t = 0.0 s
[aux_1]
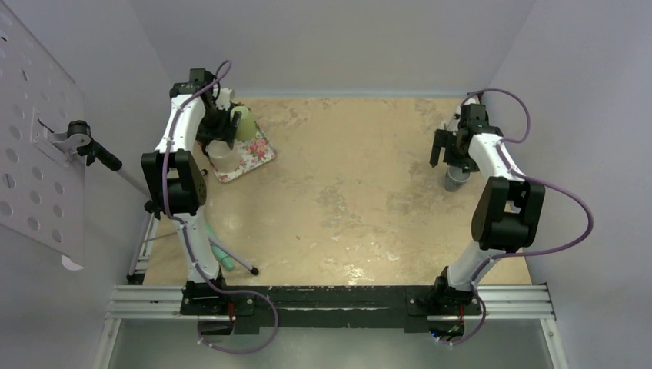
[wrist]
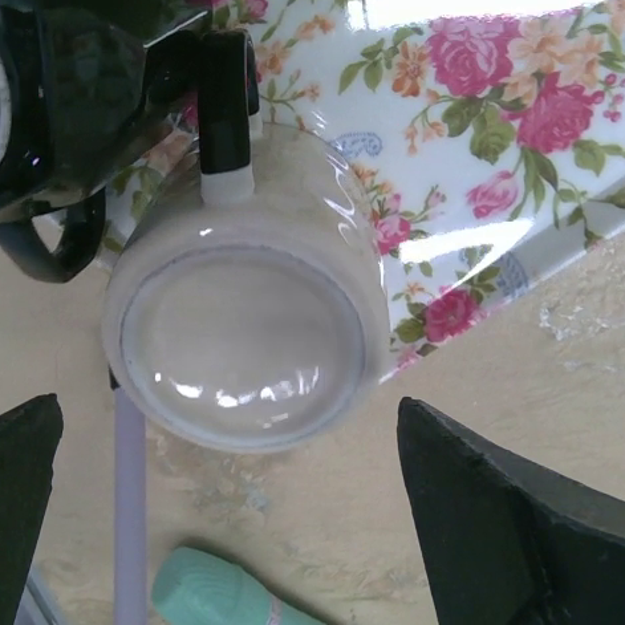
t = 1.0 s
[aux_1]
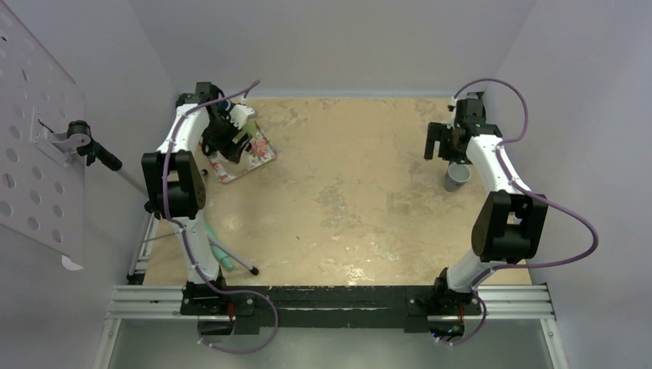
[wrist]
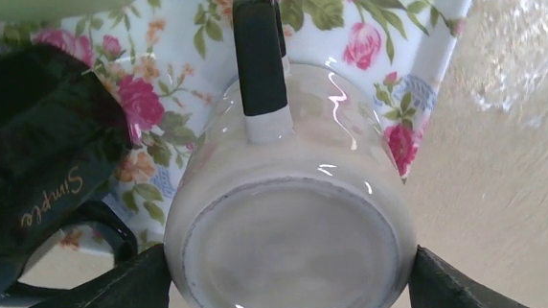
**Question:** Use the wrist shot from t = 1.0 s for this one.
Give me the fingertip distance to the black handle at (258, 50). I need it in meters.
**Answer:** 0.075

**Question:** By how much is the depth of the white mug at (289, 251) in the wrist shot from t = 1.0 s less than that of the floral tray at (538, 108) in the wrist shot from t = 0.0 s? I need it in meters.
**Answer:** 0.081

